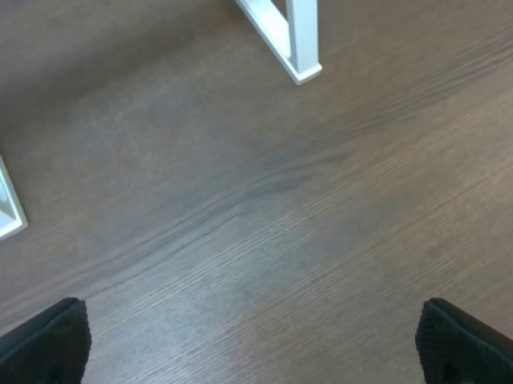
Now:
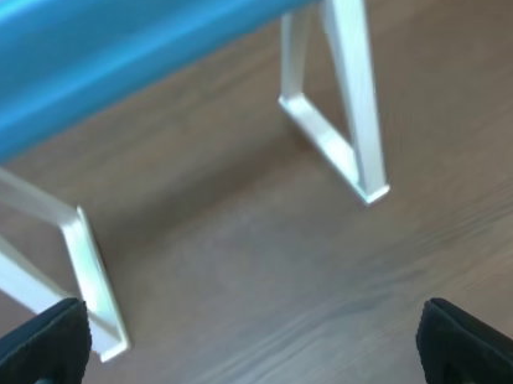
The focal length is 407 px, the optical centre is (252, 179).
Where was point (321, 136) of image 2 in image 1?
[254, 5]
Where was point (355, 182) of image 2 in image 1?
[286, 58]
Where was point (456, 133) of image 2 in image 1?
[398, 14]
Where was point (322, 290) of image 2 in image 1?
[242, 170]
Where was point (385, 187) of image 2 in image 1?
[318, 66]
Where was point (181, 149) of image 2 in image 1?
[90, 7]
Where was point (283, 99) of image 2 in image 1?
out of view
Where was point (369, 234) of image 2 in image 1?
[296, 115]
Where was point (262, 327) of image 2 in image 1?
[175, 206]
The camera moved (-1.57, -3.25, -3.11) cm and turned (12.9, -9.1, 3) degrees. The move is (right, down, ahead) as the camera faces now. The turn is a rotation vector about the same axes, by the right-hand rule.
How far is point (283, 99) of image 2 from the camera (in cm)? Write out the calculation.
In image 1: out of view, so can't triangulate
Depth ≈ 47.3 cm
